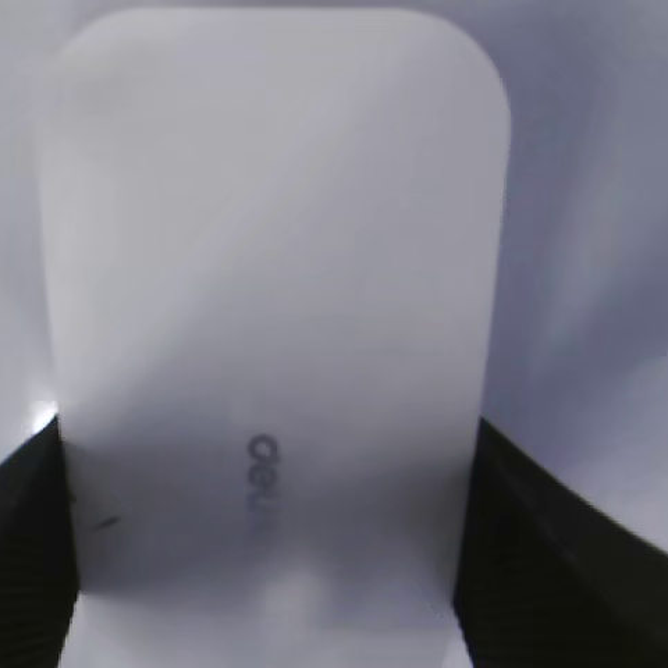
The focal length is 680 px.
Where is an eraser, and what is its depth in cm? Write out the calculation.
Position in the image: (274, 249)
Opposite edges: (53, 338), (489, 338)
Size in pixels = 489 − 53 = 436 px
Actual size ≈ 6.2 cm
Distance from the camera = focal length × actual size / size in pixels = 680 × 6.2 / 436 = 9.7 cm
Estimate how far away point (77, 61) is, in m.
0.09
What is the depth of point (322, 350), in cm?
9.8
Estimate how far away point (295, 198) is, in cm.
9.3
